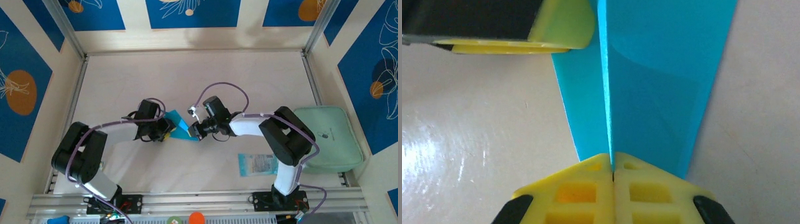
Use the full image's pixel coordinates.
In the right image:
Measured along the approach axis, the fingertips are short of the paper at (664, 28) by 2 inches.
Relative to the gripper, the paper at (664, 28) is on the right.
